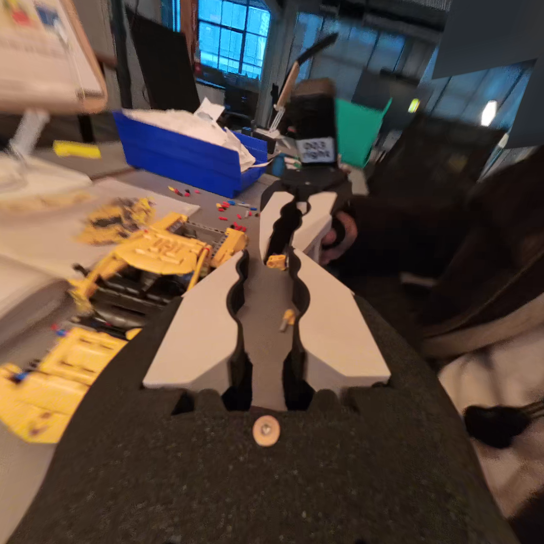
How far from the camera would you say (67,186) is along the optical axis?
0.385 meters

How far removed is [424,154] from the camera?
1.071 meters

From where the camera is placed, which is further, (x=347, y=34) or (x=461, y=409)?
(x=347, y=34)

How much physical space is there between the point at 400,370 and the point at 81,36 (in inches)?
22.67

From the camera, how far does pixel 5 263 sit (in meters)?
0.206

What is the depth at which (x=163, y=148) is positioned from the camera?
0.478 meters

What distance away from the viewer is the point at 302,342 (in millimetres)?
74

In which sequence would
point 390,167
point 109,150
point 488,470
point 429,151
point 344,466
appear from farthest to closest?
point 390,167 > point 429,151 > point 109,150 > point 488,470 > point 344,466

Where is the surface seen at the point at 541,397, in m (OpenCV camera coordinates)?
(0.219, 0.102, 0.185)

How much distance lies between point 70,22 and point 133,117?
0.495ft

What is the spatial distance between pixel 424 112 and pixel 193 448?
61.45 inches

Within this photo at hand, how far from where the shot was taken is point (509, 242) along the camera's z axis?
24.2 centimetres

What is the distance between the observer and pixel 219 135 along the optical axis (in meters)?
0.523

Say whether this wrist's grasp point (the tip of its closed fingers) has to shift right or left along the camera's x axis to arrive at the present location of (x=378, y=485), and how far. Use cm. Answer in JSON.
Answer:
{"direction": "right", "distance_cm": 2.0}

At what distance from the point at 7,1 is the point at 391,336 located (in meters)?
0.530

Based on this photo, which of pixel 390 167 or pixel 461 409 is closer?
pixel 461 409

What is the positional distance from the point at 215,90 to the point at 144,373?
564.2 centimetres

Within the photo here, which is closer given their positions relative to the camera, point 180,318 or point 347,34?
point 180,318

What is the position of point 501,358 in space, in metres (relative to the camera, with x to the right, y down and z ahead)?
(0.233, 0.088, 0.231)

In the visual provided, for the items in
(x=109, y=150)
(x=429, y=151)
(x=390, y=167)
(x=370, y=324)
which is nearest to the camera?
(x=370, y=324)

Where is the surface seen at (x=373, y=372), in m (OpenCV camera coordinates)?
(0.029, 0.029, 0.066)

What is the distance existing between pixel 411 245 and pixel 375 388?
1.049ft

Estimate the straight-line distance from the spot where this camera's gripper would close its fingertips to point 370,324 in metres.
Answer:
0.086

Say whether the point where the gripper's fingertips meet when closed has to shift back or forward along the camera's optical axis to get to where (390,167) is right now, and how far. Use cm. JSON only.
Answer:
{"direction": "forward", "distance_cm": 103.3}

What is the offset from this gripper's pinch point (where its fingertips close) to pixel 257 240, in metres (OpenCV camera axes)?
(-0.025, -0.041, 0.247)

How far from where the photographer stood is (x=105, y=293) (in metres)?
0.188

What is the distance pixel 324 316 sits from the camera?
8.4cm
